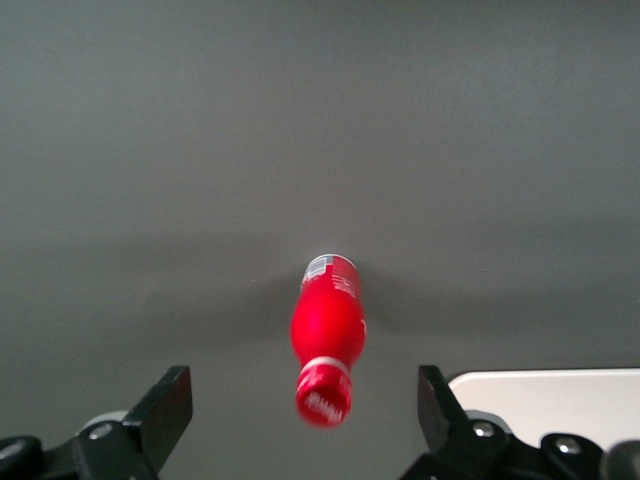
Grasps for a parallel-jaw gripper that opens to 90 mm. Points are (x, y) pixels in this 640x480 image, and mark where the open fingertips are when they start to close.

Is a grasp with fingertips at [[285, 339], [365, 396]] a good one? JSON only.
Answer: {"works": true}

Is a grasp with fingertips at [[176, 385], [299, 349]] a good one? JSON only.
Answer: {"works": false, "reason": "finger_hits_object"}

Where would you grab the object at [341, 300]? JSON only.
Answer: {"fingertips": [[278, 355], [369, 355]]}

